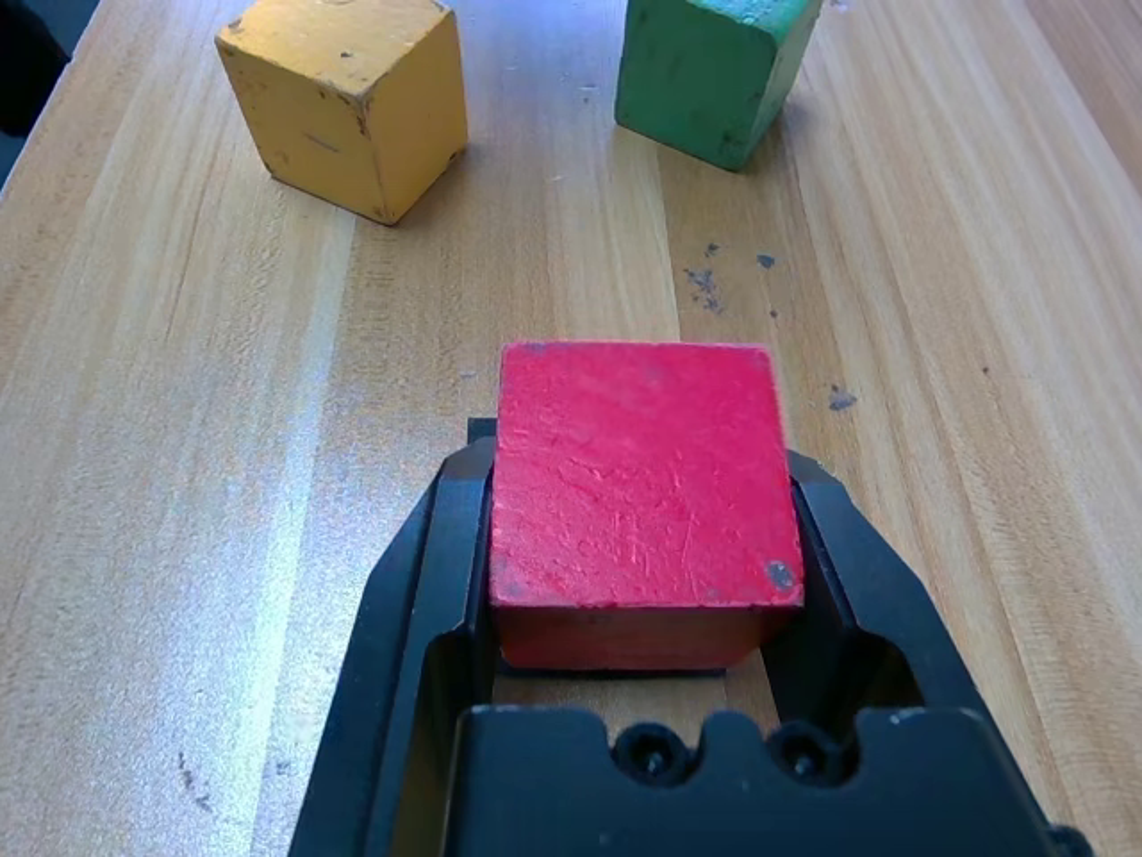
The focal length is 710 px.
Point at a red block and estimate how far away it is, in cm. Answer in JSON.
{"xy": [648, 552], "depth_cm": 9.4}
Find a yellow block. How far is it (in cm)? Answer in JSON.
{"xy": [347, 84], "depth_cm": 14.9}
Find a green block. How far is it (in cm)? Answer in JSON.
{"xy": [707, 70], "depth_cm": 17.7}
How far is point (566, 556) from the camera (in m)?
0.093
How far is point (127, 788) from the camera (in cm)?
11.6
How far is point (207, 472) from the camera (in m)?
0.145
